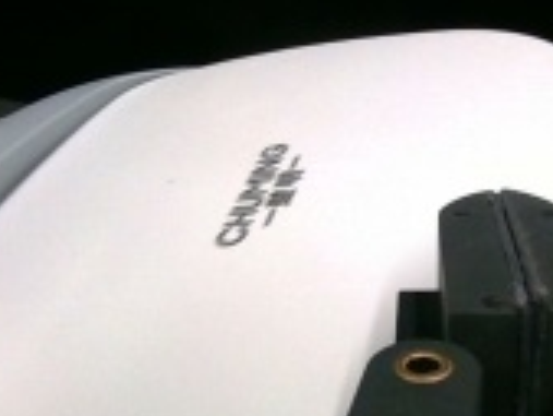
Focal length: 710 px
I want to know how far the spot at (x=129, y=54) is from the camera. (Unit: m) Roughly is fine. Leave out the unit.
1.5
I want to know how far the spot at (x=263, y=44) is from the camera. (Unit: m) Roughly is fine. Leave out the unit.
1.4
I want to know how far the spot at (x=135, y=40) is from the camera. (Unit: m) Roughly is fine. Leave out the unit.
1.5
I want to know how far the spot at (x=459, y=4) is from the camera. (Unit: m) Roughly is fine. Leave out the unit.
1.2
